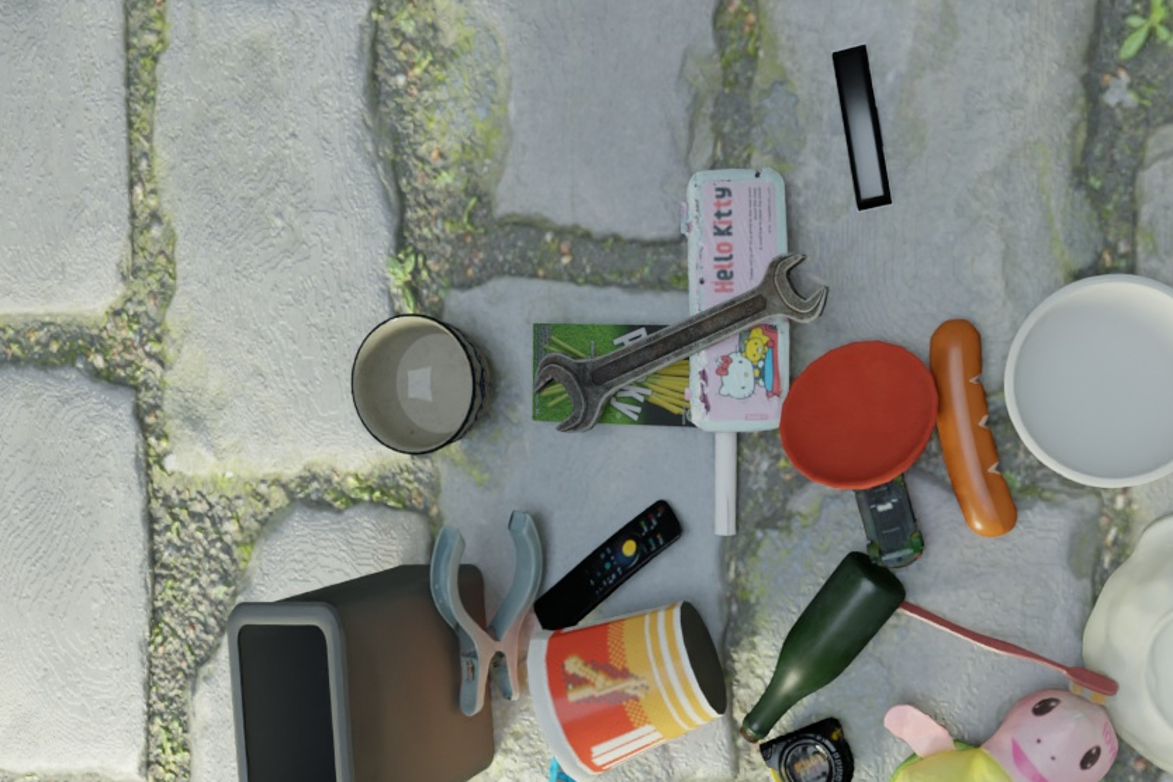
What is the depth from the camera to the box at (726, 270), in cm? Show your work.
Edges: (737, 168), (739, 433)
Physical size across the view ≈ 20.3 cm
Apparent size = √((739 − 737)² + (433 − 168)²) = 265 px
Focal length ≈ 1290 px
Distance = focal length × physical size ÷ apparent size = 1290 × 20.3 ÷ 265 = 98.8 cm
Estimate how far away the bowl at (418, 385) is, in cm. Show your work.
Edges: (417, 313), (417, 454)
Physical size across the view ≈ 11.8 cm
Apparent size = 454 − 313 = 141 px
Distance = focal length × physical size ÷ apparent size = 1290 × 11.8 ÷ 141 = 108.0 cm
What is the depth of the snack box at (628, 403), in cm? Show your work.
Edges: (531, 372), (688, 374)
Physical size across the view ≈ 12.7 cm
Apparent size = √((688 − 531)² + (374 − 372)²) = 157 px
Distance = focal length × physical size ÷ apparent size = 1290 × 12.7 ÷ 157 = 104.4 cm
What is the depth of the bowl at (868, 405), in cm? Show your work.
Edges: (781, 412), (937, 412)
Physical size across the view ≈ 11.7 cm
Apparent size = 937 − 781 = 156 px
Distance = focal length × physical size ÷ apparent size = 1290 × 11.7 ÷ 156 = 96.7 cm
